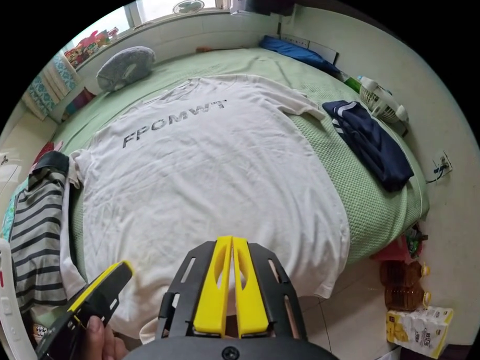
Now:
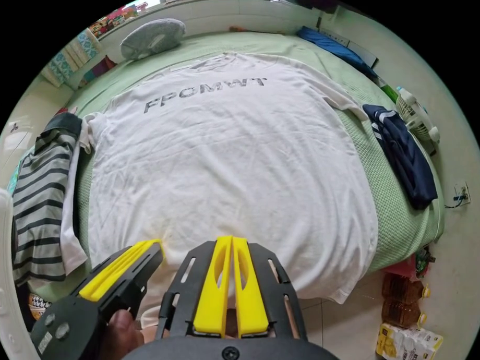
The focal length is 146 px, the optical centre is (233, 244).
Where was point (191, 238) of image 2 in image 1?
[171, 254]
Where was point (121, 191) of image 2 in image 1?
[110, 221]
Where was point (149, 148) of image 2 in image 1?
[130, 181]
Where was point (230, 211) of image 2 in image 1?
[201, 227]
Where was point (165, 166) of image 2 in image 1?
[144, 195]
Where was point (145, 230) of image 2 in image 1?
[133, 252]
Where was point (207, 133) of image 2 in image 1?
[177, 161]
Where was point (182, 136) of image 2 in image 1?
[157, 167]
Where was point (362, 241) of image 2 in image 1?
[332, 234]
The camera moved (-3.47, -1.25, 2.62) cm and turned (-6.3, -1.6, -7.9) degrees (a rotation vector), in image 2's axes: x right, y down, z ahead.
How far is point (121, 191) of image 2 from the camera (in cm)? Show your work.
Match in image 1: (110, 221)
Lens distortion: too large to triangulate
Depth ≈ 22.3 cm
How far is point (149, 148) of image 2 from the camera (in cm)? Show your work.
Match in image 1: (130, 181)
Lens distortion: too large to triangulate
Depth ≈ 22.1 cm
